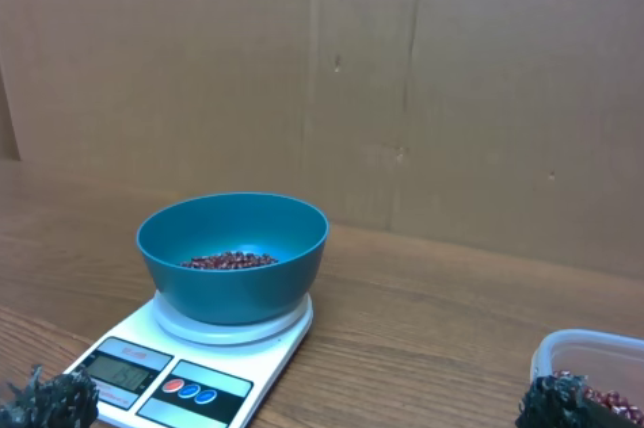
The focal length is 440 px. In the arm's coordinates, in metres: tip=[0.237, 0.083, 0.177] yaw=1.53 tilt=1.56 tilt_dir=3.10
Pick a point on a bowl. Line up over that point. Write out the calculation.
Bowl: at (232, 274)
Where the gripper would land: below the image
Gap right in the image ≈ -0.057 m
Gap up in the image ≈ 0.208 m
Image right, in the arm's axes = (cos(yaw), sin(yaw)) = (cos(1.53), sin(1.53)) = (0.041, 0.999)
Image up, in the arm's axes = (-sin(yaw), cos(yaw)) = (-0.999, 0.041)
Move = gap right * image right + gap up * image up = -0.057 * (0.041, 0.999) + 0.208 * (-0.999, 0.041) = (-0.210, -0.048) m
New position = tip + move = (0.237, 0.083) + (-0.210, -0.048) = (0.027, 0.035) m
Distance to move = sqrt((-0.210)^2 + (-0.048)^2) = 0.215 m
Lined up before the move (within 0.02 m)? 0.215 >= 0.02, so no
